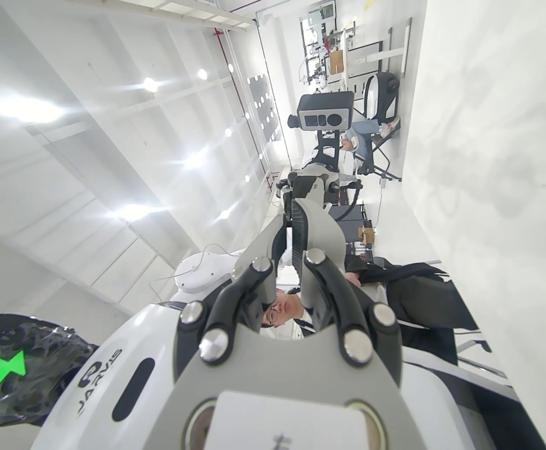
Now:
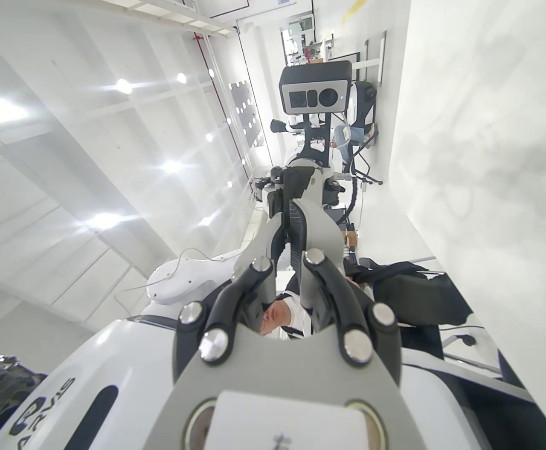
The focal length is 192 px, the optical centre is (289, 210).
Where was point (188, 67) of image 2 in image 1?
[208, 63]
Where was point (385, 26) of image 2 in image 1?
[410, 13]
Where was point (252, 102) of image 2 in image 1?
[270, 96]
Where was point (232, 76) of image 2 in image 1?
[250, 70]
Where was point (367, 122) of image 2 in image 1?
[388, 115]
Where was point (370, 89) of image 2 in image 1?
[393, 81]
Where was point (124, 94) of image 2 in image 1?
[150, 92]
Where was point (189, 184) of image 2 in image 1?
[209, 178]
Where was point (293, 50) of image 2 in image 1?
[312, 40]
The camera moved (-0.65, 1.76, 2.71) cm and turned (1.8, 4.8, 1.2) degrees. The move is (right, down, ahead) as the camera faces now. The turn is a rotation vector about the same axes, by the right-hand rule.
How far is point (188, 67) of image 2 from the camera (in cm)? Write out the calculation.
In image 1: (208, 63)
Lens distortion: small
Corrected for the turn = (208, 63) rotated by (-1.8, -4.8, -1.2) degrees = (187, 69)
Disparity in y = 69 - 67 = 2 px, too small to triangulate
Depth by eye ≈ 501.4 cm
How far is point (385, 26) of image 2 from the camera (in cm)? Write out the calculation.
In image 1: (410, 13)
Lens distortion: small
Corrected for the turn = (410, 13) rotated by (-1.8, -4.8, -1.2) degrees = (382, 31)
Disparity in y = 31 - 26 = 5 px, too small to triangulate
Depth by eye ≈ 202.7 cm
